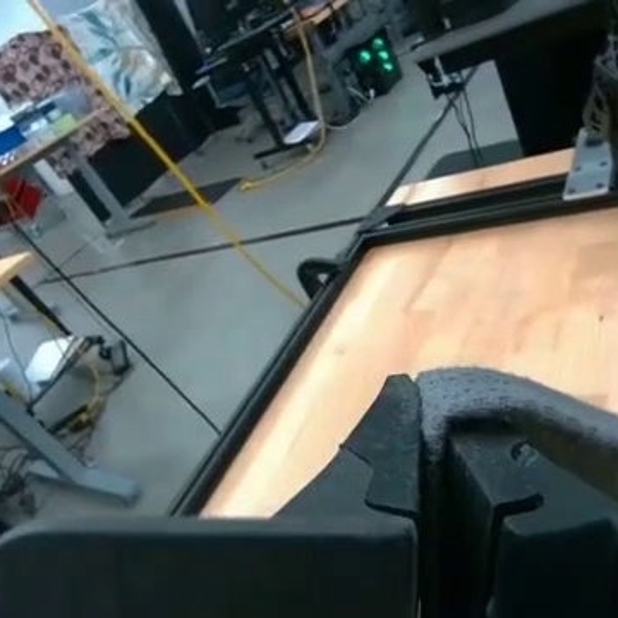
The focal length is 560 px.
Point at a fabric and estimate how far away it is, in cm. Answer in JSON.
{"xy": [122, 54], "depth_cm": 509.4}
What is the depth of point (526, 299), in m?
0.593
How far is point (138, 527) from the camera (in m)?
0.036
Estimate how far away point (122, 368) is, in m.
3.059
